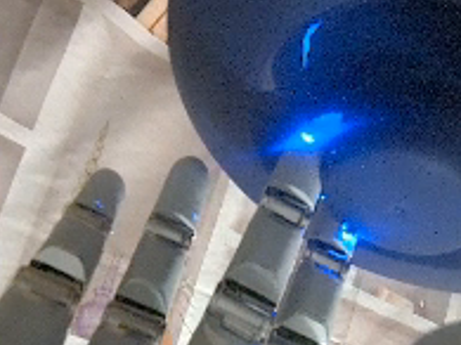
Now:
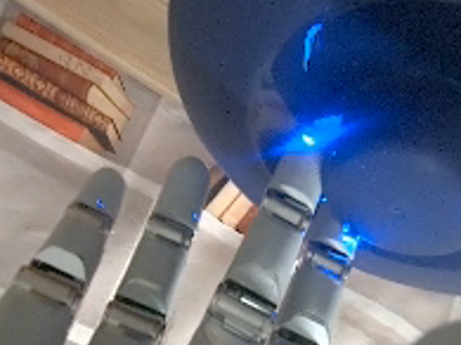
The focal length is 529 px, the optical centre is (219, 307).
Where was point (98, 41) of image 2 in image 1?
out of view
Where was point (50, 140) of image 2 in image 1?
out of view
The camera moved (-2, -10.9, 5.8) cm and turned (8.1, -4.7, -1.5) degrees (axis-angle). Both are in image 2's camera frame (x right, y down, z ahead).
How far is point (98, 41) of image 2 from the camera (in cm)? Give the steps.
Same point in image 1: out of view, so can't triangulate
Depth by eye ≈ 49.2 cm
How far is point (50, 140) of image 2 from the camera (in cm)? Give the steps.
Same point in image 1: out of view, so can't triangulate
Depth by eye ≈ 50.6 cm
